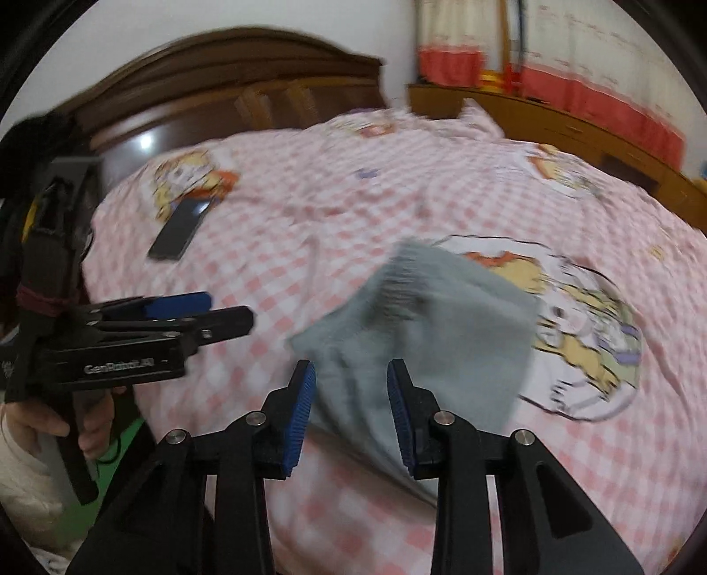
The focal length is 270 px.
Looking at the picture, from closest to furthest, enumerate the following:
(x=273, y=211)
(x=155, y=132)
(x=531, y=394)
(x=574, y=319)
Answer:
(x=531, y=394), (x=574, y=319), (x=273, y=211), (x=155, y=132)

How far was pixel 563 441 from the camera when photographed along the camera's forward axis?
0.146 meters

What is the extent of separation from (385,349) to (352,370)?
2.5 centimetres

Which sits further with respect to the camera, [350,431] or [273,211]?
[273,211]

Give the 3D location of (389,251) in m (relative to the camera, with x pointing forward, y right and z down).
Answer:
(0.357, 0.046, -0.061)

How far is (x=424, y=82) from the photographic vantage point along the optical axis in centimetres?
179.3

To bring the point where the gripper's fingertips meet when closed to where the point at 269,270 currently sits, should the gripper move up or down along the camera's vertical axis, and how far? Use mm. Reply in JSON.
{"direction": "up", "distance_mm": 69}

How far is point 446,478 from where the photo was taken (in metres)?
0.053

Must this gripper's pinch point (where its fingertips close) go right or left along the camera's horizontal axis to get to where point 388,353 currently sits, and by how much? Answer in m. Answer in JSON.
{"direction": "right", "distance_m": 0.021}

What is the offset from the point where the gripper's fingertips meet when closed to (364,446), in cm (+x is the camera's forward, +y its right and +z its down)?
(1.6, 0.5, 5.2)

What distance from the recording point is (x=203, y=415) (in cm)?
21.0

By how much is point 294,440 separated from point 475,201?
0.485 meters

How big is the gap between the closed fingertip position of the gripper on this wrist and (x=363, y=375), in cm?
4.0

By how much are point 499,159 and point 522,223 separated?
337 millimetres

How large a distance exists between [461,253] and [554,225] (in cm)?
23.1

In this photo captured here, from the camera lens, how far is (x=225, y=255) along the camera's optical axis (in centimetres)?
33.3

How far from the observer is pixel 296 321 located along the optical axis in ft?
0.829

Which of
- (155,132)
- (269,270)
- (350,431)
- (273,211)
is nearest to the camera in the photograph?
(350,431)

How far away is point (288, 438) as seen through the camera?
0.235 ft

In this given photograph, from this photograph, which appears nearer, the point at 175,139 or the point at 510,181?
the point at 510,181

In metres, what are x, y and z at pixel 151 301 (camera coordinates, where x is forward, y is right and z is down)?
(0.169, -0.157, 0.003)

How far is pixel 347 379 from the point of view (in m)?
0.168

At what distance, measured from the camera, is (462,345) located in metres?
0.168

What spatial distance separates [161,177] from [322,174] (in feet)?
1.221

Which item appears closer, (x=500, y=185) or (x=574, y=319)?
(x=574, y=319)

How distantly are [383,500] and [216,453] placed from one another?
0.475ft

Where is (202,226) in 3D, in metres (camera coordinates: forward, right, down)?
(0.425, -0.274, -0.128)
